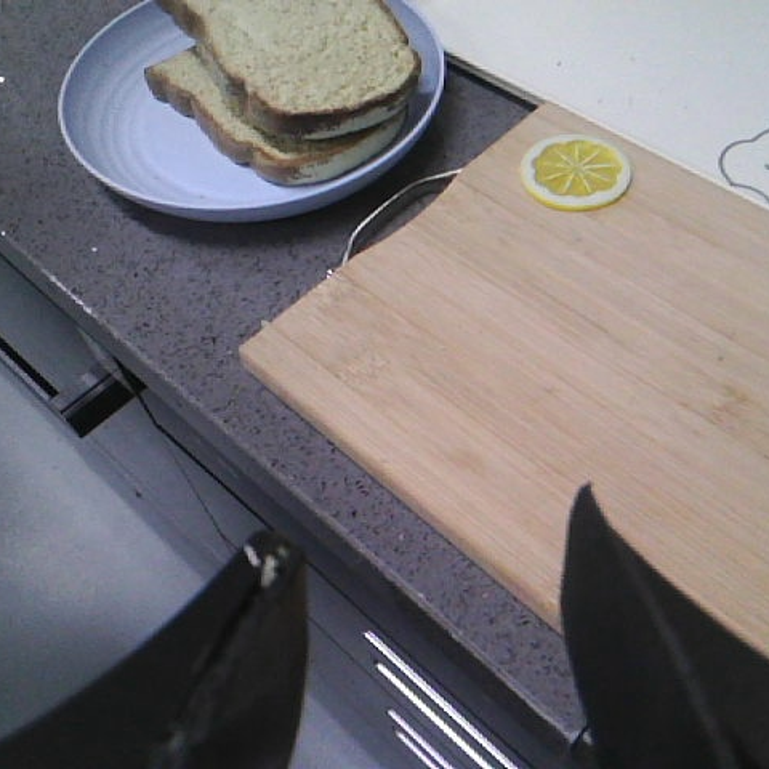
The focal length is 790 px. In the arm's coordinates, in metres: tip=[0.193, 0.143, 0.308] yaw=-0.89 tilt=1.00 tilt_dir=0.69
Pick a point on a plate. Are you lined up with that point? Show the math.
Plate: pixel (149, 152)
Going straight down, the gripper lands: below the picture
Offset right in the picture ≈ -0.167 m
Offset up in the picture ≈ 0.344 m
Picture right, in the arm's axes = (cos(yaw), sin(yaw)) = (cos(-0.89), sin(-0.89)) = (0.629, -0.777)
Picture up, in the arm's axes = (-sin(yaw), cos(yaw)) = (0.777, 0.629)
Move = offset right × picture right + offset up × picture up = -0.167 × (0.629, -0.777) + 0.344 × (0.777, 0.629) = (0.162, 0.346) m
Target = tip + move = (0.193, 0.143) + (0.162, 0.346) = (0.355, 0.489) m
Distance to move = √(0.162² + 0.346²) = 0.382 m
Lined up (within 0.02 m)? 0.382 ≥ 0.02, so no
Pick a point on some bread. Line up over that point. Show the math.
Bread: pixel (313, 68)
Going straight down, the gripper lands: below the picture
Offset right in the picture ≈ -0.060 m
Offset up in the picture ≈ 0.343 m
Picture right, in the arm's axes = (cos(yaw), sin(yaw)) = (cos(-0.89), sin(-0.89)) = (0.629, -0.777)
Picture up, in the arm's axes = (-sin(yaw), cos(yaw)) = (0.777, 0.629)
Move = offset right × picture right + offset up × picture up = -0.060 × (0.629, -0.777) + 0.343 × (0.777, 0.629) = (0.229, 0.262) m
Target = tip + move = (0.193, 0.143) + (0.229, 0.262) = (0.422, 0.405) m
Distance to move = √(0.229² + 0.262²) = 0.348 m
Already lined up (within 0.02 m)? 0.348 ≥ 0.02, so no
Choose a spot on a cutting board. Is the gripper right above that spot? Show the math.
Cutting board: pixel (672, 348)
Going straight down, the gripper lands: below the picture
Offset right in the picture ≈ 0.107 m
Offset up in the picture ≈ 0.176 m
Picture right, in the arm's axes = (cos(yaw), sin(yaw)) = (cos(-0.89), sin(-0.89)) = (0.629, -0.777)
Picture up, in the arm's axes = (-sin(yaw), cos(yaw)) = (0.777, 0.629)
Move = offset right × picture right + offset up × picture up = 0.107 × (0.629, -0.777) + 0.176 × (0.777, 0.629) = (0.204, 0.028) m
Target = tip + move = (0.193, 0.143) + (0.204, 0.028) = (0.397, 0.171) m
Distance to move = √(0.204² + 0.028²) = 0.206 m
Lined up (within 0.02 m)? 0.206 ≥ 0.02, so no
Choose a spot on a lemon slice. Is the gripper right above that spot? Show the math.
Lemon slice: pixel (572, 172)
Going straight down, the gripper lands: below the picture
Offset right in the picture ≈ 0.077 m
Offset up in the picture ≈ 0.292 m
Picture right, in the arm's axes = (cos(yaw), sin(yaw)) = (cos(-0.89), sin(-0.89)) = (0.629, -0.777)
Picture up, in the arm's axes = (-sin(yaw), cos(yaw)) = (0.777, 0.629)
Move = offset right × picture right + offset up × picture up = 0.077 × (0.629, -0.777) + 0.292 × (0.777, 0.629) = (0.275, 0.124) m
Target = tip + move = (0.193, 0.143) + (0.275, 0.124) = (0.468, 0.267) m
Distance to move = √(0.275² + 0.124²) = 0.302 m
Lined up (within 0.02 m)? 0.302 ≥ 0.02, so no
